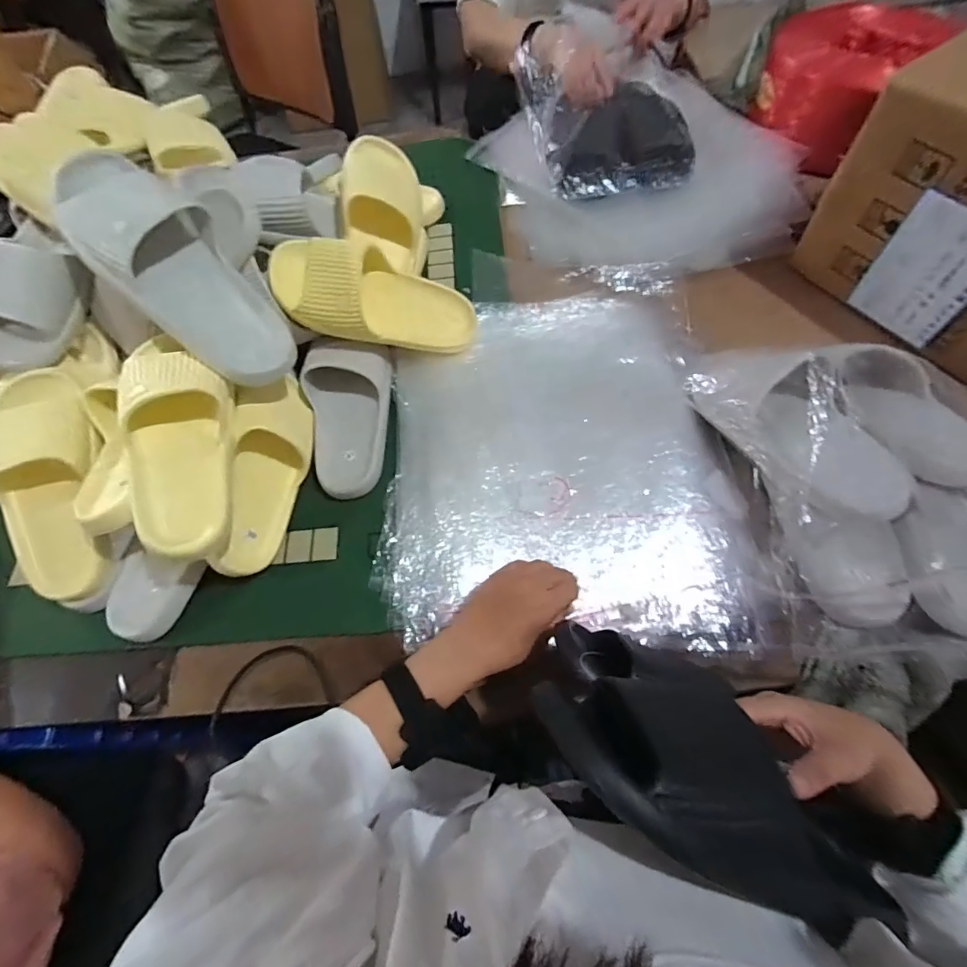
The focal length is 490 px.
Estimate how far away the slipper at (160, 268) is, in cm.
51.6
